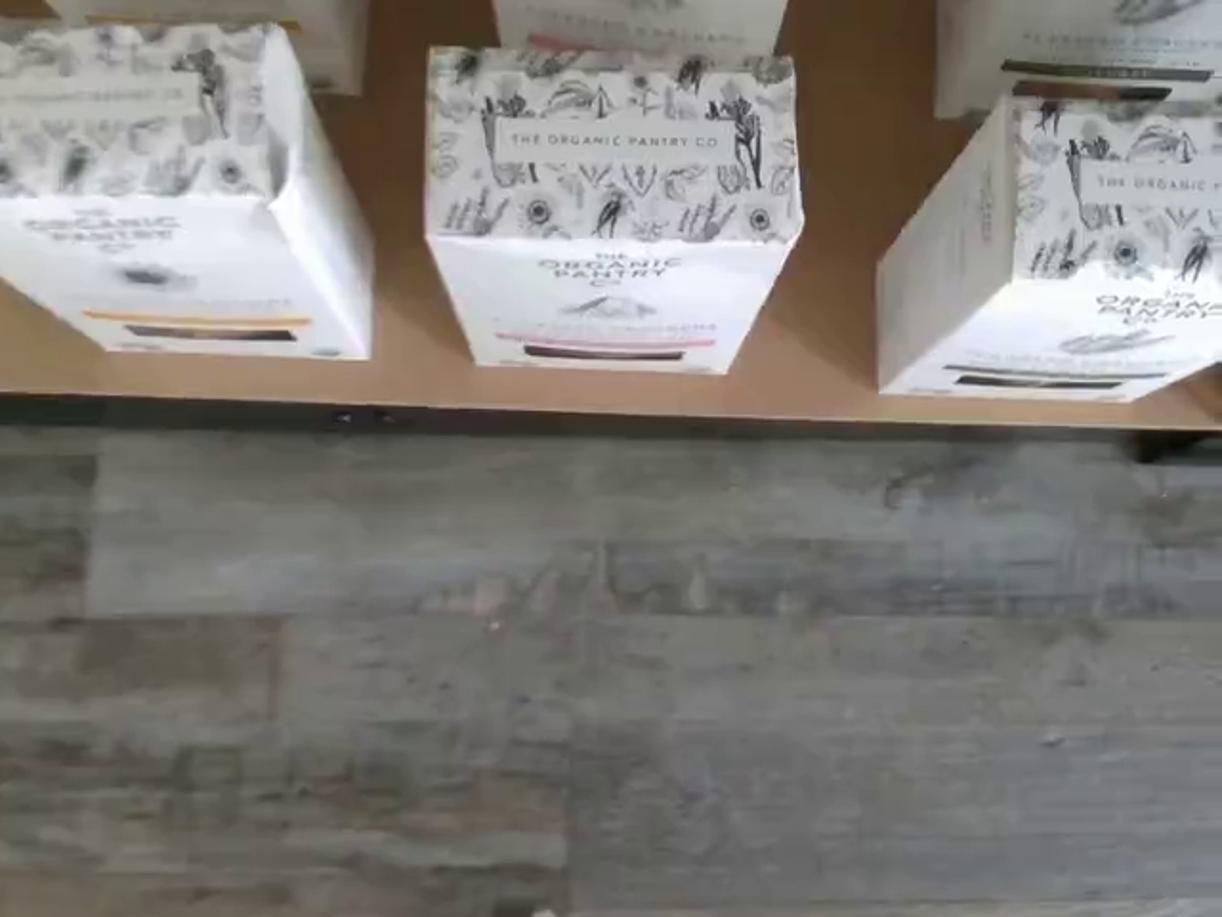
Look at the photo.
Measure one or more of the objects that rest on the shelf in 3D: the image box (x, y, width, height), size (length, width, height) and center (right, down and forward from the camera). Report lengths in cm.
white patterned box: [428, 48, 376, 325]; [11.7, 6.7, 18.8]; [-0.2, -8.3, 46.2] cm

